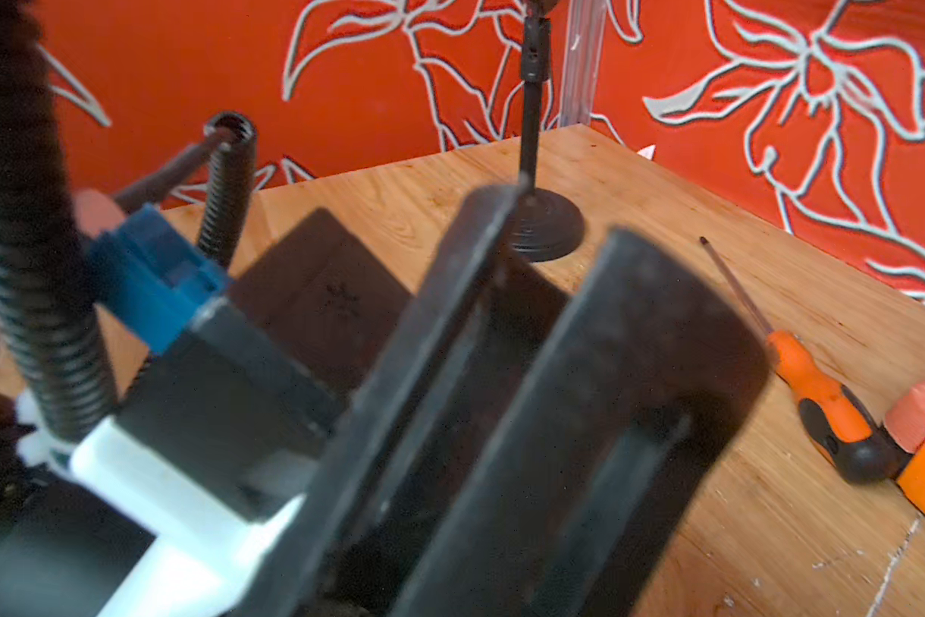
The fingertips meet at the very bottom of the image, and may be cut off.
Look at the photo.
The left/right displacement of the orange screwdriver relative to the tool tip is 0.19 m right.
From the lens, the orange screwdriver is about 0.28 m away.
